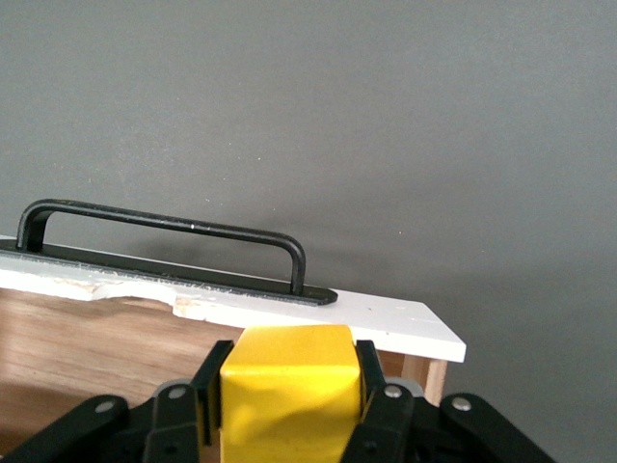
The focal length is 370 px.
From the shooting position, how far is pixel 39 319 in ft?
0.805

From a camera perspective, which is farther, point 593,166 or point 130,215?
point 593,166

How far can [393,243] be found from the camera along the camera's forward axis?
0.359m

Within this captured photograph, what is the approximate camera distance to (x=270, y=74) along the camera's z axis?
0.349 m

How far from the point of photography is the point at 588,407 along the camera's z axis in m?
0.367

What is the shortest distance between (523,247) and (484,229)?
1.68 inches

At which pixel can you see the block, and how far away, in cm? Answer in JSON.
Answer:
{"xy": [290, 395], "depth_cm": 12.7}

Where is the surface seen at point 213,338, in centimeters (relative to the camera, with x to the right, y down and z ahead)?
(-6.4, 6.9, 24.3)

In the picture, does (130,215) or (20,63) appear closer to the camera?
(130,215)

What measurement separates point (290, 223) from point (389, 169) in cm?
10.8

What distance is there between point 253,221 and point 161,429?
27.4 cm

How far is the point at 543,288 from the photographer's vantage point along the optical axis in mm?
359

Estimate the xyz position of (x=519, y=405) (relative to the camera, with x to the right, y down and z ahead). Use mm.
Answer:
(208, 172, 369)

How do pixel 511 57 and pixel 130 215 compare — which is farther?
pixel 511 57

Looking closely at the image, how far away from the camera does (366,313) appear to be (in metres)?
0.204

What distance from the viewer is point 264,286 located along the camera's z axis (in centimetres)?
20.6

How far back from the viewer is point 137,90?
0.353 metres

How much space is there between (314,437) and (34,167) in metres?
0.384
